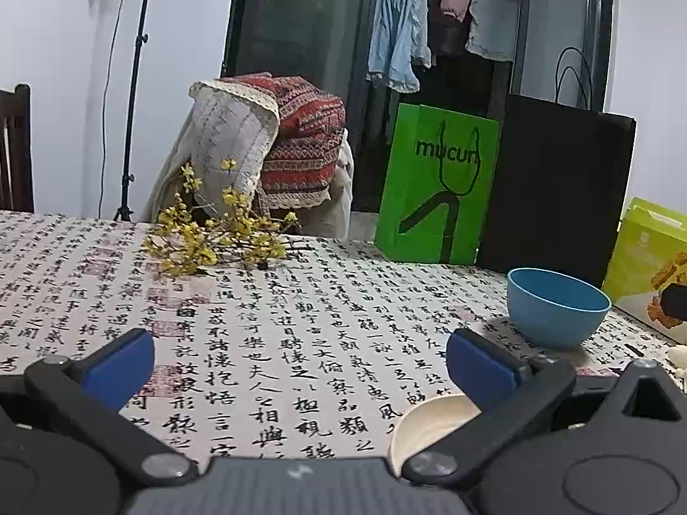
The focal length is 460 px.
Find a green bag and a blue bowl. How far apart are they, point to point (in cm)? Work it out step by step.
Green bag: pixel (444, 154), depth ≈ 77.9 cm
Blue bowl: pixel (556, 310), depth ≈ 48.0 cm
Difference in the image plane ≈ 22.8 cm
Depth difference = 77.9 − 48.0 = 29.9 cm
Distance = √(difference in the image plane² + depth difference²) = √(22.8² + 29.9²) = 37.6 cm
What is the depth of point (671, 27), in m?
2.263
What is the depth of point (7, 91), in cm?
103.7
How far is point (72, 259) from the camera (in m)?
0.600
